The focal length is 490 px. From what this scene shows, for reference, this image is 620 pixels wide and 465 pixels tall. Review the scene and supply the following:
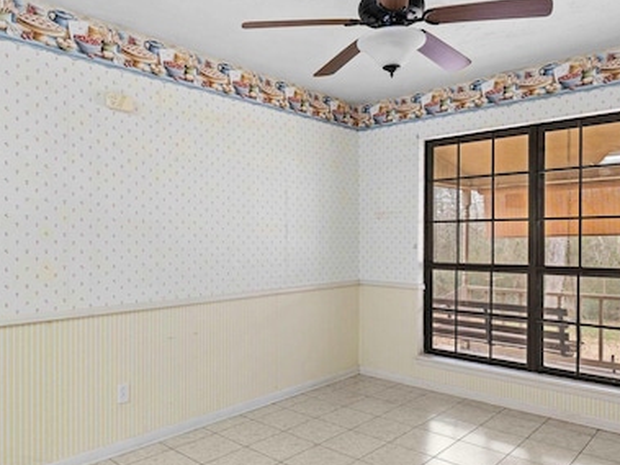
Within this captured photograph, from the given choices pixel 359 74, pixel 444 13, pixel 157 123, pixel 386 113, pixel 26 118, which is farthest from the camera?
pixel 386 113

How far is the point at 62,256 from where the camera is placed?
2.99 m

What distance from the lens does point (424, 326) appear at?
4.73 m

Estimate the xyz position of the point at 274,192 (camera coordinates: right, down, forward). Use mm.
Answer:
(-313, -350, 4311)

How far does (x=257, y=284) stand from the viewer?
4.18 metres

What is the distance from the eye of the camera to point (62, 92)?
2992 mm

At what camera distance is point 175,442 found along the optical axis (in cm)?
341

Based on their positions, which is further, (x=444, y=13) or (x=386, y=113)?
(x=386, y=113)

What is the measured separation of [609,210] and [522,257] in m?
0.75

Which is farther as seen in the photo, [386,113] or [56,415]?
[386,113]

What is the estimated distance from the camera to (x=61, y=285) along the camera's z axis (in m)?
2.98

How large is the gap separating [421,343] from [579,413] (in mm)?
1454

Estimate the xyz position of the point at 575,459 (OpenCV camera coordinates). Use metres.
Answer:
(1.69, 1.45, 3.09)

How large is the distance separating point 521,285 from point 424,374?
1216 mm

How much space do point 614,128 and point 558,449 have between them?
2364 mm

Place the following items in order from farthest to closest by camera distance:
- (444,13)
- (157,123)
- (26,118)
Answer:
(157,123) > (26,118) > (444,13)

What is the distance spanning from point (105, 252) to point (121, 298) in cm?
33

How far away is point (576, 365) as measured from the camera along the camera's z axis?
12.7 ft

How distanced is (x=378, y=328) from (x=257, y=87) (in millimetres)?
2606

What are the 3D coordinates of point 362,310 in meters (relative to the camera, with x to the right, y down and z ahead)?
(0.55, 0.81, 5.13)

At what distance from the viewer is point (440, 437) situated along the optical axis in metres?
3.44

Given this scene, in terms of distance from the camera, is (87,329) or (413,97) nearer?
(87,329)

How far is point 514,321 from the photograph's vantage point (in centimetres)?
421
